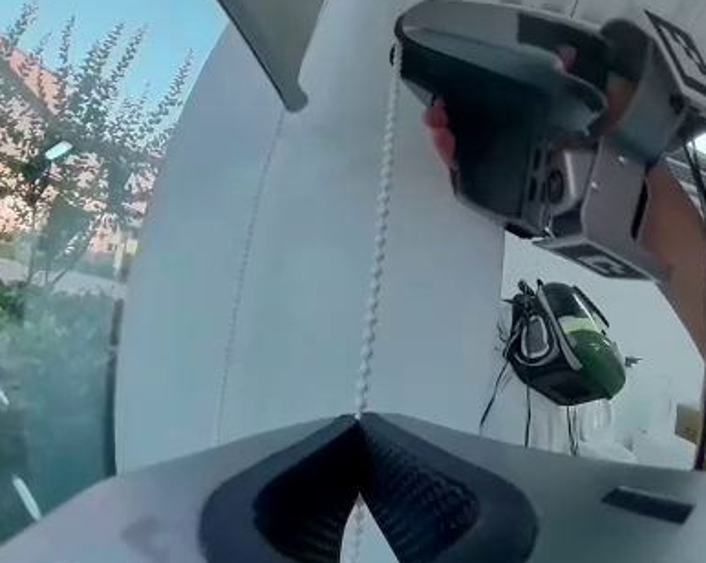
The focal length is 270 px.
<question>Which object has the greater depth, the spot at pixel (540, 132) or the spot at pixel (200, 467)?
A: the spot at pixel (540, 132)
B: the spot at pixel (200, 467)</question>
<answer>A</answer>
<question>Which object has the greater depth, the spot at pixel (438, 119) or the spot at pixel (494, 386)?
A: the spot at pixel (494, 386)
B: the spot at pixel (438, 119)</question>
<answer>A</answer>
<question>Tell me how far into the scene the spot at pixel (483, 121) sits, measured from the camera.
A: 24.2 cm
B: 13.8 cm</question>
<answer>B</answer>
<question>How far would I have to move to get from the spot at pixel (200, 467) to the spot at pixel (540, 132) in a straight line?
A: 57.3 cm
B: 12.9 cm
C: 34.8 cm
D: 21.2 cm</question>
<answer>D</answer>
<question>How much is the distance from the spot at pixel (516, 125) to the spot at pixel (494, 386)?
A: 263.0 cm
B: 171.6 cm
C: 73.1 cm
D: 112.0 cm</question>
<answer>C</answer>
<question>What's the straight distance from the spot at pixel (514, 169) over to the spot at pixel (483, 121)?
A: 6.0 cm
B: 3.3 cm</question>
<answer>B</answer>
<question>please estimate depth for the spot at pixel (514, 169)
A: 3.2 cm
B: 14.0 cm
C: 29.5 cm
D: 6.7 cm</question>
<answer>B</answer>
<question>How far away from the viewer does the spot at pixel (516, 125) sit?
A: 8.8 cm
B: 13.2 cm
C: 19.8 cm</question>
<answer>B</answer>
